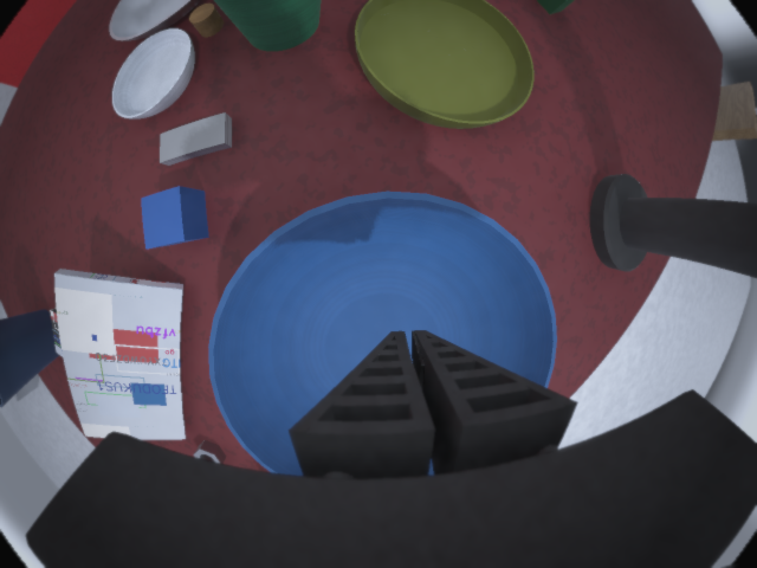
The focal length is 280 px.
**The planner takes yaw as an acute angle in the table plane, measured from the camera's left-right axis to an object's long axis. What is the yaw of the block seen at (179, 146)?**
5°.

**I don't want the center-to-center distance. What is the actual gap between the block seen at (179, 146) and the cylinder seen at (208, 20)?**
8.6 centimeters.

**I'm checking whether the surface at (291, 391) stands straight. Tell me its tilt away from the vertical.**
50°.

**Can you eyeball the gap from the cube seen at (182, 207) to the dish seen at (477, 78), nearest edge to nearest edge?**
12.9 centimeters.

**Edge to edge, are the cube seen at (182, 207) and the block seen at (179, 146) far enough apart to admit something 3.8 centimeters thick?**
Nope.

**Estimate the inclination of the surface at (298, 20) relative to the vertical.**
7°.

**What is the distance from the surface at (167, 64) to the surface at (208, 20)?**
4.7 centimeters.

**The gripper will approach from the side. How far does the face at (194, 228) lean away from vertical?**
0°.

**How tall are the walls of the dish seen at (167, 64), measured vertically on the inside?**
1.7 centimeters.

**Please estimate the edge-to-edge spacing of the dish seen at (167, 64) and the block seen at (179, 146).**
1.9 centimeters.

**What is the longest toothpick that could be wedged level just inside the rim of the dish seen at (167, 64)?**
7.4 centimeters.

